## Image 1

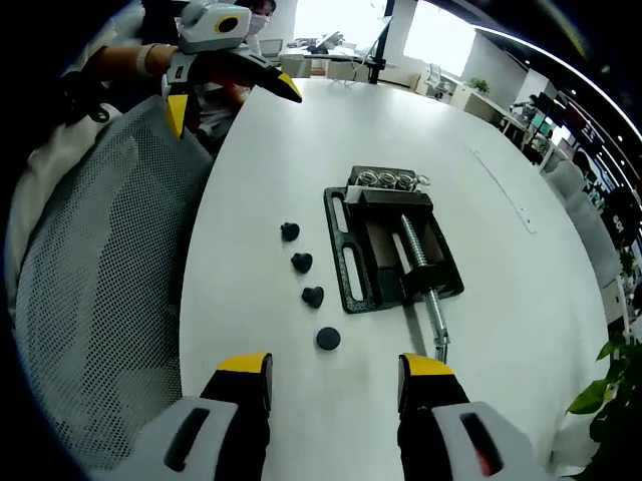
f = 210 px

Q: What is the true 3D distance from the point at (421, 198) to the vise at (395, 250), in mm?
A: 67
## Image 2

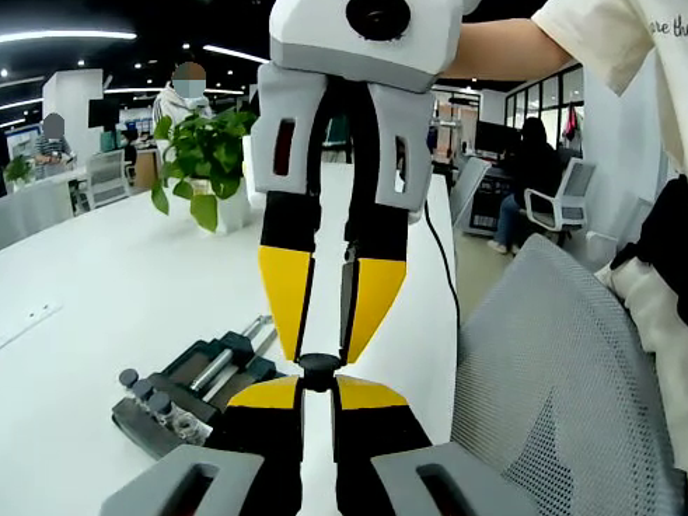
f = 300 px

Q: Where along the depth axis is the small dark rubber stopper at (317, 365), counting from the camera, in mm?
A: 116
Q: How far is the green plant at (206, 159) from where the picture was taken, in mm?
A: 551
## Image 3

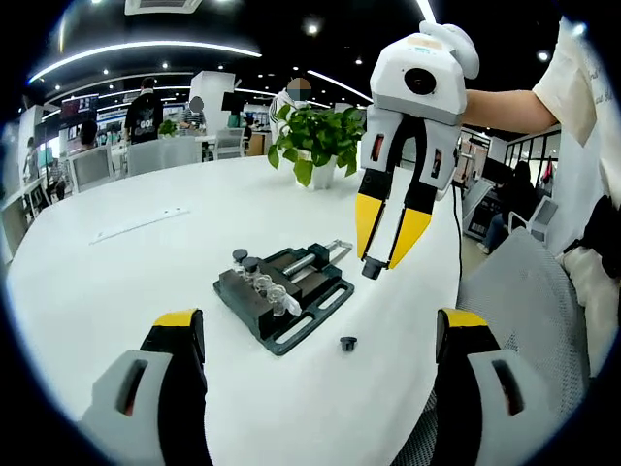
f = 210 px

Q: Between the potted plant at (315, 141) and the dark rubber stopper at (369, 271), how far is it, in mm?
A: 555
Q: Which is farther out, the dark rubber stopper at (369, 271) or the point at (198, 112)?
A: point at (198, 112)
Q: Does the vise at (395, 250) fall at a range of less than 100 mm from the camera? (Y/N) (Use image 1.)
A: N
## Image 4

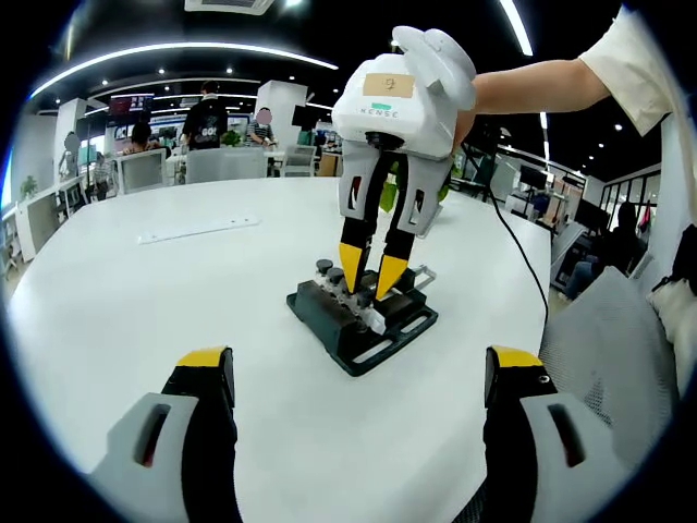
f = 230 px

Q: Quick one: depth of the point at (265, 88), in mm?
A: 4186
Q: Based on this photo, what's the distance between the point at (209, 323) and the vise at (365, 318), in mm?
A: 175
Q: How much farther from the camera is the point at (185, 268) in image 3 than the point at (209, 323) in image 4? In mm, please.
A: 55
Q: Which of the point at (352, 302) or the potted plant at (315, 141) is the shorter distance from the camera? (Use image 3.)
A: point at (352, 302)
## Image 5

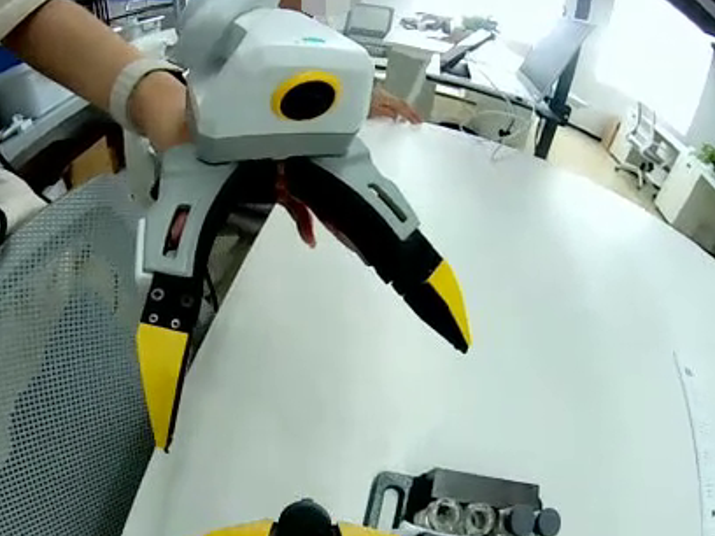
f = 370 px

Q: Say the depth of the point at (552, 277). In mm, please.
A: 424
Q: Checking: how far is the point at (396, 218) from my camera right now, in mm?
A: 197
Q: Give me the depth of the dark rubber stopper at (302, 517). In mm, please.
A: 101
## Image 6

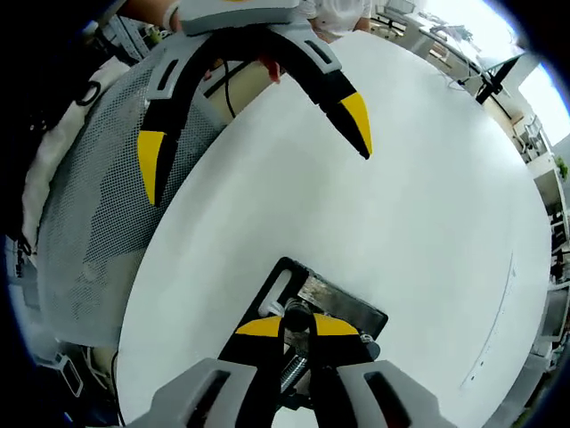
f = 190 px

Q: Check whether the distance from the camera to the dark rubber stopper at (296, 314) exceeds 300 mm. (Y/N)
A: N
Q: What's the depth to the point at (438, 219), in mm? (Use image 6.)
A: 198
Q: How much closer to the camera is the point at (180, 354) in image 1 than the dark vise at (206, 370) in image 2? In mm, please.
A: 93
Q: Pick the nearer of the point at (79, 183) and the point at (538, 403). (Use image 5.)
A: point at (538, 403)
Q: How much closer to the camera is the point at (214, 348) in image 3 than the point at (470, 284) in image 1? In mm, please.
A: 47
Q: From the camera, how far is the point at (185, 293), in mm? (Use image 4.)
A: 242
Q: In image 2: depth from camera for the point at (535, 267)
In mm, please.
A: 280
